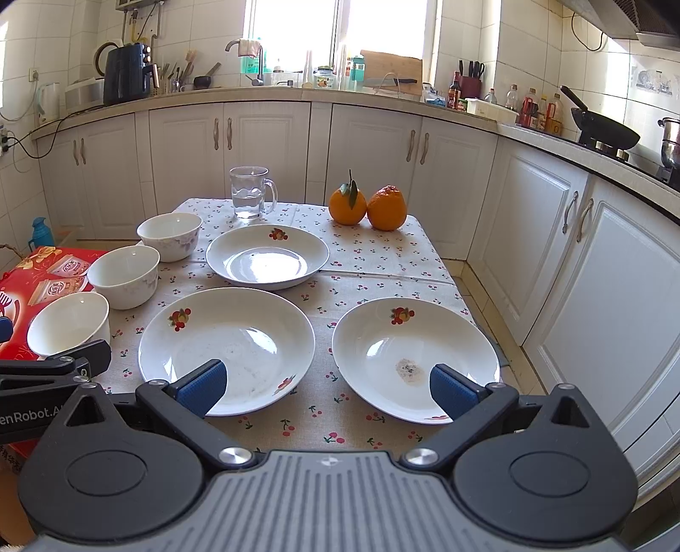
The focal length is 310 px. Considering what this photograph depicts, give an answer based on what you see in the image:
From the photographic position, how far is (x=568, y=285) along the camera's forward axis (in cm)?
77.3

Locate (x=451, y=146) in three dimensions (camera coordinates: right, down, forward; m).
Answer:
(0.532, -0.631, 1.202)

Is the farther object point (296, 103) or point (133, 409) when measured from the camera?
point (296, 103)

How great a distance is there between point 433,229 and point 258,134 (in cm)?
90.6

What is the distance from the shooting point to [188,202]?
0.68 m

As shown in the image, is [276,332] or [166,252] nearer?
[276,332]

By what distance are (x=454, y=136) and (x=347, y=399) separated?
128.5 centimetres

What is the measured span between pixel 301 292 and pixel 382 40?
5.731 feet

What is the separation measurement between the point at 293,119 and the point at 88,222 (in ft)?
4.15

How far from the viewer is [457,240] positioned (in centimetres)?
147.1

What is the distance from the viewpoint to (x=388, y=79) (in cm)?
136.8

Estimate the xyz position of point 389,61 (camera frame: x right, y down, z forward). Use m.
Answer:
(0.320, -1.230, 1.342)

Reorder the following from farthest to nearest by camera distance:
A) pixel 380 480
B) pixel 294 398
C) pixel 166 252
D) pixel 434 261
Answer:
1. pixel 434 261
2. pixel 166 252
3. pixel 294 398
4. pixel 380 480

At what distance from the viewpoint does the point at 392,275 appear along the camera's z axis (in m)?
0.49

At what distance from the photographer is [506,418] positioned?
75 mm

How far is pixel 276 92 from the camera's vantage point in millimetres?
1057

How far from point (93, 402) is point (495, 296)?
4.561 feet

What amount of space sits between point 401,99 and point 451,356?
1117 mm

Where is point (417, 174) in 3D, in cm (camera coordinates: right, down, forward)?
(39.0, -51.5, 128.5)

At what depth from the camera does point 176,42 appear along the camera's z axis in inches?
48.45

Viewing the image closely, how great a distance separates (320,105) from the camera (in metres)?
1.12

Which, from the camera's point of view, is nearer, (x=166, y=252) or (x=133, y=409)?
(x=133, y=409)

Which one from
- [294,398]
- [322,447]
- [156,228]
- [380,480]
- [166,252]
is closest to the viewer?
[380,480]
